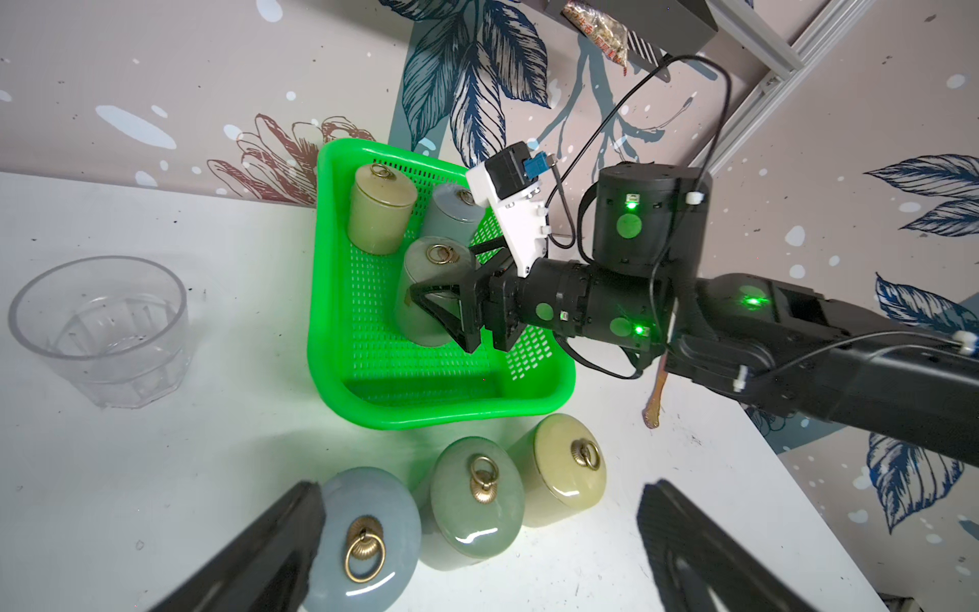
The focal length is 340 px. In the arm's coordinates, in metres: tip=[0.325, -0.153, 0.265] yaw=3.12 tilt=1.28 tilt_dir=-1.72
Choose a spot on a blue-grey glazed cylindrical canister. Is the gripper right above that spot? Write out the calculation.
Blue-grey glazed cylindrical canister: pixel (365, 562)
Spot straight below the gripper: (371, 583)
Error right in the image ≈ -0.005 m
Error up in the image ≈ 0.009 m
Image right, in the arm's axes = (cos(yaw), sin(yaw)) = (cos(3.12), sin(3.12)) = (-1.000, 0.022)
Image up, in the arm's axes = (-sin(yaw), cos(yaw)) = (-0.022, -1.000)
Move = error right × image right + error up × image up = -0.005 × (-1.000, 0.022) + 0.009 × (-0.022, -1.000) = (0.005, -0.009) m
Goal = tip + move = (0.325, -0.153) + (0.005, -0.009) = (0.330, -0.162) m
Length of the move = √(0.005² + (-0.009)²) = 0.010 m
Lined up (within 0.02 m)? 0.010 < 0.02, so yes
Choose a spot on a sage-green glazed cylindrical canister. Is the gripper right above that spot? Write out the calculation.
Sage-green glazed cylindrical canister: pixel (470, 491)
Spot straight below the gripper: (371, 583)
Error right in the image ≈ 0.061 m
Error up in the image ≈ 0.053 m
Image right, in the arm's axes = (cos(yaw), sin(yaw)) = (cos(3.12), sin(3.12)) = (-1.000, 0.022)
Image up, in the arm's axes = (-sin(yaw), cos(yaw)) = (-0.022, -1.000)
Move = error right × image right + error up × image up = 0.061 × (-1.000, 0.022) + 0.053 × (-0.022, -1.000) = (-0.062, -0.052) m
Goal = tip + move = (0.325, -0.153) + (-0.062, -0.052) = (0.263, -0.205) m
Length of the move = √((-0.062)² + (-0.052)²) = 0.081 m
Lined up (within 0.02 m)? 0.081 ≥ 0.02, so no
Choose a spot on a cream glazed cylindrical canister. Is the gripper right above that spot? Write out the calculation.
Cream glazed cylindrical canister: pixel (559, 460)
Spot straight below the gripper: (371, 583)
Error right in the image ≈ 0.144 m
Error up in the image ≈ 0.088 m
Image right, in the arm's axes = (cos(yaw), sin(yaw)) = (cos(3.12), sin(3.12)) = (-1.000, 0.022)
Image up, in the arm's axes = (-sin(yaw), cos(yaw)) = (-0.022, -1.000)
Move = error right × image right + error up × image up = 0.144 × (-1.000, 0.022) + 0.088 × (-0.022, -1.000) = (-0.146, -0.085) m
Goal = tip + move = (0.325, -0.153) + (-0.146, -0.085) = (0.179, -0.238) m
Length of the move = √((-0.146)² + (-0.085)²) = 0.169 m
Lined up (within 0.02 m)? 0.169 ≥ 0.02, so no
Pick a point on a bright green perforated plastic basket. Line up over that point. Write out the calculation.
Bright green perforated plastic basket: pixel (389, 383)
Spot straight below the gripper: (371, 583)
Error right in the image ≈ -0.004 m
Error up in the image ≈ 0.173 m
Image right, in the arm's axes = (cos(yaw), sin(yaw)) = (cos(3.12), sin(3.12)) = (-1.000, 0.022)
Image up, in the arm's axes = (-sin(yaw), cos(yaw)) = (-0.022, -1.000)
Move = error right × image right + error up × image up = -0.004 × (-1.000, 0.022) + 0.173 × (-0.022, -1.000) = (0.000, -0.173) m
Goal = tip + move = (0.325, -0.153) + (0.000, -0.173) = (0.325, -0.326) m
Length of the move = √(0.000² + (-0.173)²) = 0.173 m
Lined up to begin with (within 0.02 m)? 0.173 ≥ 0.02, so no
